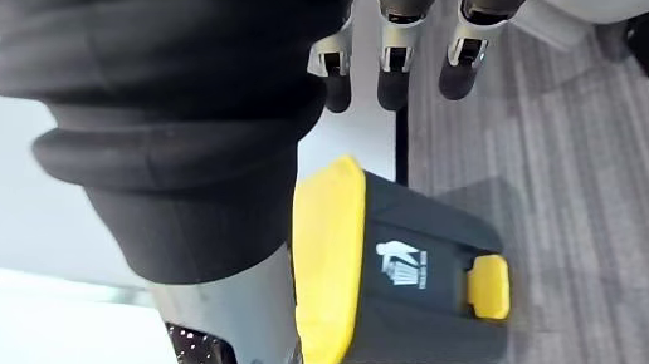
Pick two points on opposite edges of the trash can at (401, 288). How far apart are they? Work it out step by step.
True span: about 29.7 cm
Edge pixels: (396, 183), (405, 362)
Apparent span = sqrt((405 - 396)^2 + (362 - 183)^2) = 179 px
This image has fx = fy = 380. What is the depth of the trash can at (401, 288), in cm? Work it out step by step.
Distance = focal length * true span / apparent span = 380 * 29.7 / 179 = 63.1 cm
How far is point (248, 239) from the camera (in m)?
0.063
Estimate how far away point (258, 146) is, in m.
0.054
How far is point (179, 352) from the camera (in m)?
0.072
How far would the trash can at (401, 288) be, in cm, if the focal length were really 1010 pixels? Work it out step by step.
Distance = focal length * true span / apparent span = 1010 * 29.7 / 179 = 167.6 cm
